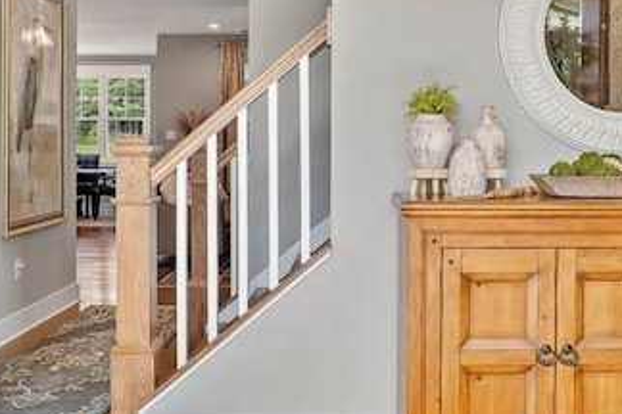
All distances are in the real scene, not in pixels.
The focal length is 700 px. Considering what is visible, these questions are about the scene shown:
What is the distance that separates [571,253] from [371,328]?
838 millimetres

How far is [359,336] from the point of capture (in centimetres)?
264

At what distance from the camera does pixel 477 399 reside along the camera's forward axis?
2172 millimetres

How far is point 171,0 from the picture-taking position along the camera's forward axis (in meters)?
7.45

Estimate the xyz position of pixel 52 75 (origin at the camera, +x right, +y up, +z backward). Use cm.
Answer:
(-169, 87, -466)

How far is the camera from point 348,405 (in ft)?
8.75

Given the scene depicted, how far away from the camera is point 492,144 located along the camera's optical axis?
2.34 m

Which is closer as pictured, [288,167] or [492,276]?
[492,276]

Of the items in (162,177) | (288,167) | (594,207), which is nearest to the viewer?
(594,207)

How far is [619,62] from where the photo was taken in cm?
247

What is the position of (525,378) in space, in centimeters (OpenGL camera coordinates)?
(66, -52, -215)

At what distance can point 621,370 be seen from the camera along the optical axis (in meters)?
2.14

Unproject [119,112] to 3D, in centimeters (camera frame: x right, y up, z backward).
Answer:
(-306, 155, -1140)

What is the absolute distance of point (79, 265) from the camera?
7.08 metres

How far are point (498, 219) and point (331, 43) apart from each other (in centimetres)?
95

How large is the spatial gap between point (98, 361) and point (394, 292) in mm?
1940

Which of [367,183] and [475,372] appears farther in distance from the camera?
[367,183]

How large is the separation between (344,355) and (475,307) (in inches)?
26.4

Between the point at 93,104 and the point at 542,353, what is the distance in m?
10.5

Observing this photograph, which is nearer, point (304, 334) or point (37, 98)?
point (304, 334)

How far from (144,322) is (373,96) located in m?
1.19

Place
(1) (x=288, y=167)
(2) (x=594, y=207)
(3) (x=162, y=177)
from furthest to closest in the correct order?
(1) (x=288, y=167) > (3) (x=162, y=177) > (2) (x=594, y=207)

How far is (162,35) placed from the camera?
32.7ft
